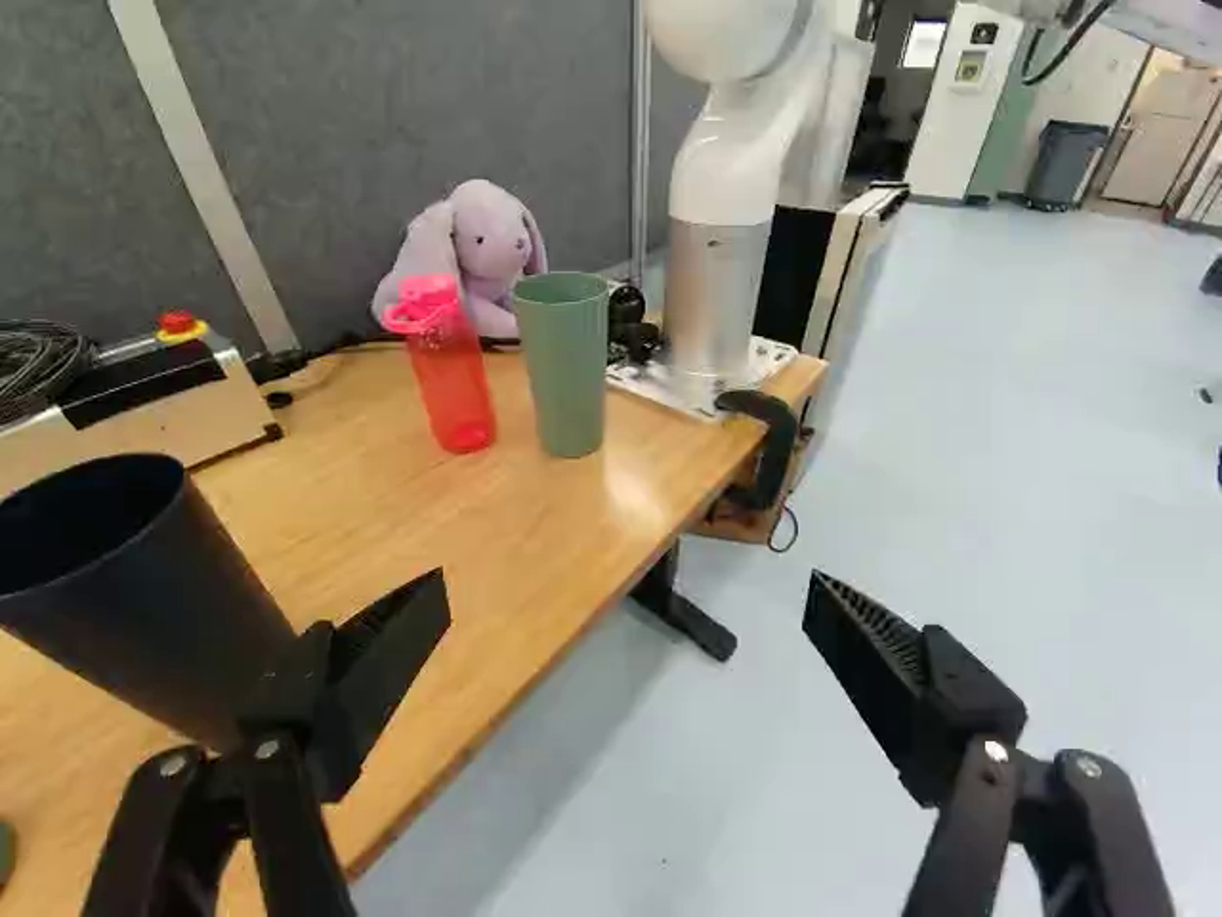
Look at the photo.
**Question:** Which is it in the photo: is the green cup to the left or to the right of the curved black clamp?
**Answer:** left

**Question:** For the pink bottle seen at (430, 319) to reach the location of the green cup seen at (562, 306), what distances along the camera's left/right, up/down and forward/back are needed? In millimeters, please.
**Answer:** right: 112; up: 7; back: 11

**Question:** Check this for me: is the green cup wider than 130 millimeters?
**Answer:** Nope.

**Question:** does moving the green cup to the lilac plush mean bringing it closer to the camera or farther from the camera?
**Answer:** farther

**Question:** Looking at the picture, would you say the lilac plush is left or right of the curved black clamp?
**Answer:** left

